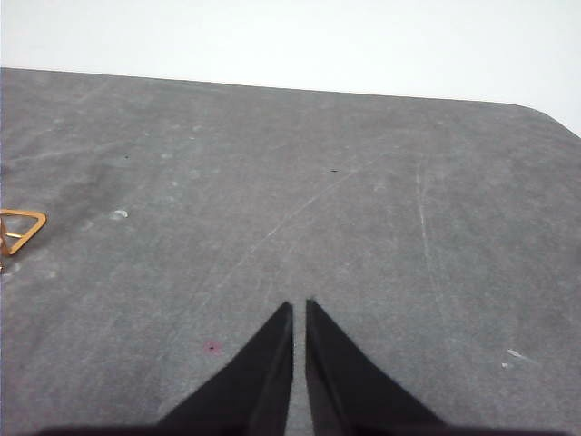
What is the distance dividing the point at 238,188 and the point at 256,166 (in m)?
0.05

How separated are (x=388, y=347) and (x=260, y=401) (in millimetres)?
204

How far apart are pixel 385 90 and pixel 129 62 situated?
0.42m

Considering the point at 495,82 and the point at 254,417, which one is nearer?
the point at 254,417

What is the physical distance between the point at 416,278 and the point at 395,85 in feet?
1.52

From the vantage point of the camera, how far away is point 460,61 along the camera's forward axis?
666 millimetres

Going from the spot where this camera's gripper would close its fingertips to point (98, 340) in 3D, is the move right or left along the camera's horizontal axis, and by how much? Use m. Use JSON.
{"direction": "left", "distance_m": 0.120}

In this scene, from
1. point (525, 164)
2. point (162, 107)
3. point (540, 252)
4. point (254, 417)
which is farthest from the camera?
point (162, 107)

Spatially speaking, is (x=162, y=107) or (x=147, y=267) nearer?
(x=147, y=267)

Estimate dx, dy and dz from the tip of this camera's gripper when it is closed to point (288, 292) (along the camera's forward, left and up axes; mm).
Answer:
(169, 8, -25)

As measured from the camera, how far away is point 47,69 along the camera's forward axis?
26.18 inches

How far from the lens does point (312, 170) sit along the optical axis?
45.0cm

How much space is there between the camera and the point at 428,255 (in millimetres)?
341

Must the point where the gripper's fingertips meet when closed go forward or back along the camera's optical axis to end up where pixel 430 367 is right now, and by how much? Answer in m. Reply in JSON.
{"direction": "forward", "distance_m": 0.127}

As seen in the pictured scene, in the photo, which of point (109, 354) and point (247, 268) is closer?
point (109, 354)

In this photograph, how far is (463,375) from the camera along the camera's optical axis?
0.25m

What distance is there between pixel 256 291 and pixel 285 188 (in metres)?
0.15

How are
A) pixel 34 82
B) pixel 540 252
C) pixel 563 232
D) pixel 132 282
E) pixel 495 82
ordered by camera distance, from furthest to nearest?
pixel 495 82 > pixel 34 82 > pixel 563 232 > pixel 540 252 > pixel 132 282

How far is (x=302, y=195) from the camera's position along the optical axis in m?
0.40

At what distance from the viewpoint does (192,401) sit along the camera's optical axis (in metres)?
0.07

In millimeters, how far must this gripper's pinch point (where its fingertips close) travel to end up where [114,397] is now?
152

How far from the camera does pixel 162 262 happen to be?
30.7 cm

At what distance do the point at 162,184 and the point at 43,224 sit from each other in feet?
0.35

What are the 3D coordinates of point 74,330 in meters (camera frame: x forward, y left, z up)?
(0.251, 0.136, -0.069)

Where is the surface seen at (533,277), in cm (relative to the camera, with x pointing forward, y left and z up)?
(32.8, -18.8, -4.9)

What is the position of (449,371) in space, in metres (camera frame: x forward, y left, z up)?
(0.249, -0.092, -0.093)

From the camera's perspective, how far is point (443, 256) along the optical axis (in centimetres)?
34.2
